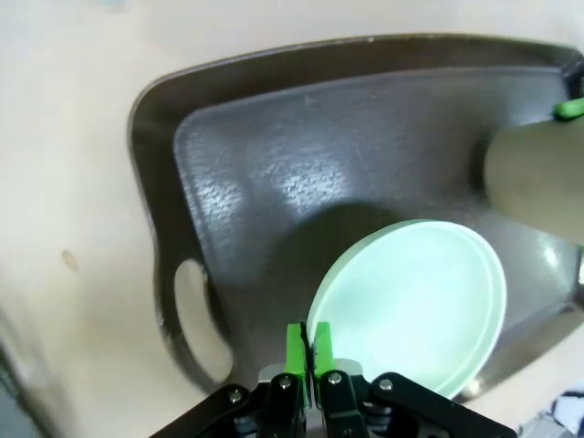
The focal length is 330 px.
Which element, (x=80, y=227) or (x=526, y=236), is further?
(x=526, y=236)

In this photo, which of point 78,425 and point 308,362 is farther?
point 78,425

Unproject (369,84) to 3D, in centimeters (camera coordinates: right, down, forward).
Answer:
(5.3, -9.2, 19.7)

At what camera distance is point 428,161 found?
0.716 ft

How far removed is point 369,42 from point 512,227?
0.20 m

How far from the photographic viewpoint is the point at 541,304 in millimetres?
286

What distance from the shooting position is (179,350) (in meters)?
0.20

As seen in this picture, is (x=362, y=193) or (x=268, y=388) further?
(x=362, y=193)

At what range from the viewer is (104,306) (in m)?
0.19

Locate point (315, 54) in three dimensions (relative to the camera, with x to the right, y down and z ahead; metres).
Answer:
(0.017, -0.105, 0.183)

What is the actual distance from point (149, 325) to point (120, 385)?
6.0 cm

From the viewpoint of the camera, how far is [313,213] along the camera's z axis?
204 millimetres

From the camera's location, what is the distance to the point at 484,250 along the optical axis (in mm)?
153

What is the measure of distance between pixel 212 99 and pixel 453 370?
0.21m

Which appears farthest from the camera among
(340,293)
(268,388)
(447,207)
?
(447,207)

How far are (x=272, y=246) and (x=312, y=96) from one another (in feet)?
0.31

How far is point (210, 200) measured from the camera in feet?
0.62

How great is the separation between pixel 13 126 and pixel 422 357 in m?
0.28

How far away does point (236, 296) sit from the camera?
205mm

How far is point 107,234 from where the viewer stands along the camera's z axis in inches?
7.00

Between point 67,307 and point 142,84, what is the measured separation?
0.15 meters

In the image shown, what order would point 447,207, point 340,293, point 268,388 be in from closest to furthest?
point 268,388, point 340,293, point 447,207

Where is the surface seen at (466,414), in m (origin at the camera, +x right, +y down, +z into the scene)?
(0.052, 0.055, 0.076)
